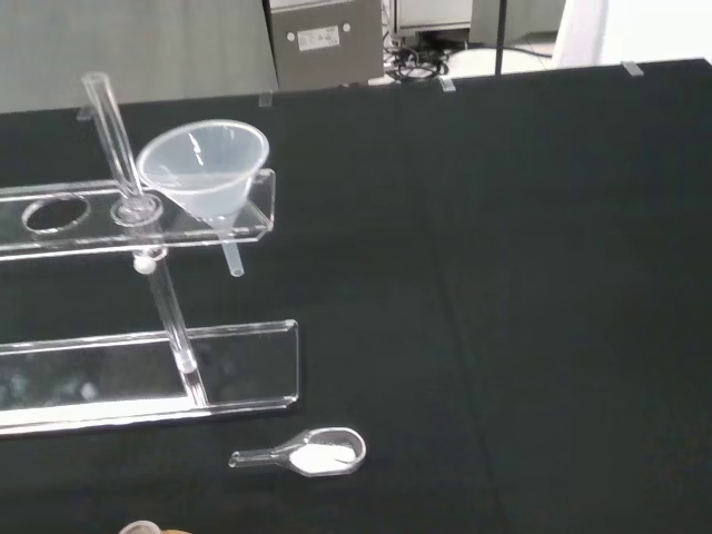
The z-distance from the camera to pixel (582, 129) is 91.0cm.
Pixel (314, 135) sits 92.4cm from the camera.
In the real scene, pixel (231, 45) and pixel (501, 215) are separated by 96.7cm, point to point.
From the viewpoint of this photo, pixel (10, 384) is 61.3cm away.
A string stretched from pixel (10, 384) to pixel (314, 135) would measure 49.1cm.
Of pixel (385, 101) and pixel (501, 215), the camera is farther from pixel (385, 101).
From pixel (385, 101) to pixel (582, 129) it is 27.6cm.
